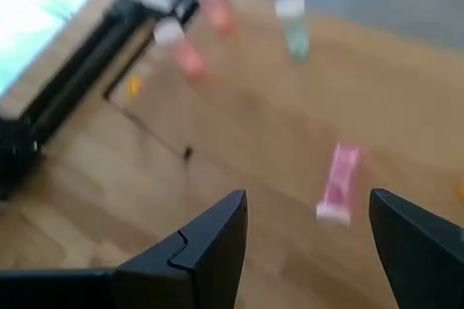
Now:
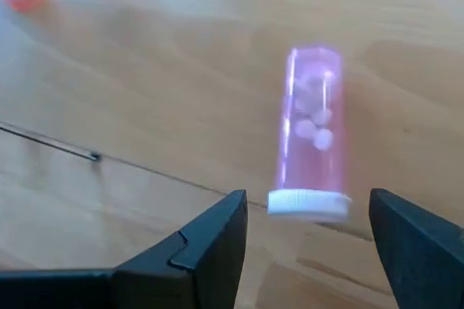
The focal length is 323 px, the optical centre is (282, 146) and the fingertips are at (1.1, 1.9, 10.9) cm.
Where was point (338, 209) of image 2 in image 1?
[347, 220]
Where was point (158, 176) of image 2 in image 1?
[232, 177]
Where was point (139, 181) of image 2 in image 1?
[214, 177]
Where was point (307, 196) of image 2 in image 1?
[334, 211]
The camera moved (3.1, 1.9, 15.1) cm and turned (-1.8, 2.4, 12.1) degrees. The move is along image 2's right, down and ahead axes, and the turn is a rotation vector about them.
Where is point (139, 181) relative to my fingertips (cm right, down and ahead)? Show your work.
Match in image 1: (214, 177)
Lens distortion: small
With the camera's turn undone = (214, 177) rotated by (1.8, -2.4, -12.1) degrees = (207, 182)
Shift in x = 207 - 139 = 68 px
Pixels from centre = 207 - 282 = -75 px
Depth = (focal length * move right - pixels from centre * move ahead) / shift = (323 * 3.1 - (-75) * 15.1) / 68 = (1001.3 - (-1132.5)) / 68 = 2133.8 / 68 = 31.4 cm
Right of the camera = (x - centre x) * depth / focal length = (139 - 282) * 31.4 / 323 = -13.9 cm
Down from the camera = (y - centre y) * depth / focal length = (181 - 146) * 31.4 / 323 = 3.4 cm
From the fingertips = (right, down, depth) - fingertips = (-13.9, 3.4, 31.4) - (1.1, 1.9, 10.9) = (-15.0, 1.5, 20.5) cm
If I closed now, would that point be between the fingertips? no
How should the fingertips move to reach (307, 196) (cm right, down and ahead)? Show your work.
Match in image 1: (334, 211)
Lens distortion: small, but there's too little parallax to triangulate reliably
Depth by eye ≈ 10.1 cm
Right of the camera = (x - centre x) * depth / focal length = (307 - 282) * 10.1 / 323 = 0.8 cm
Down from the camera = (y - centre y) * depth / focal length = (196 - 146) * 10.1 / 323 = 1.6 cm
From the fingertips = (right, down, depth) - fingertips = (0.8, 1.6, 10.1) - (1.1, 1.9, 10.9) = (-0.3, -0.3, -0.8) cm
If I closed now, would that point be between the fingertips? yes
